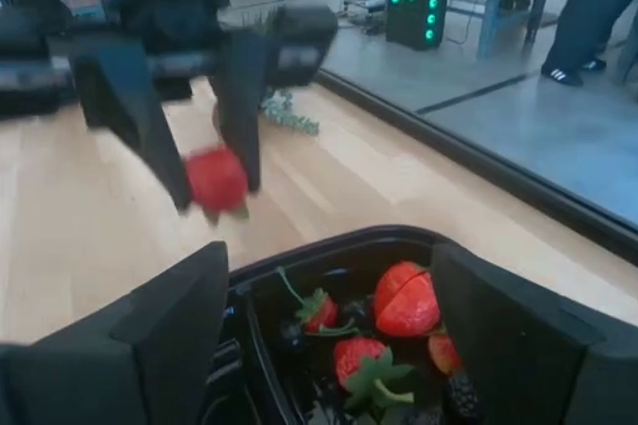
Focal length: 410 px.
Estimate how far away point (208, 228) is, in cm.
36.7
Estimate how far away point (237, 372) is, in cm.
24.9
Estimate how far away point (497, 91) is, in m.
2.57
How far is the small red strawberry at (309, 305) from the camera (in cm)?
26.9
